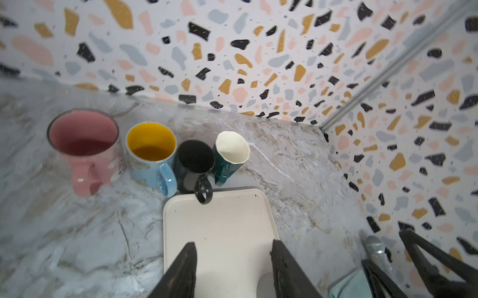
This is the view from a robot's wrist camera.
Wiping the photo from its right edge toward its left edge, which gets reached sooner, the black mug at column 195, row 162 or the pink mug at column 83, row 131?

The black mug.

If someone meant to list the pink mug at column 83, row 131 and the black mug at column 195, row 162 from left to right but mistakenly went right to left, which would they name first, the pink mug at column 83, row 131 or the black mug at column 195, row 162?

The black mug.

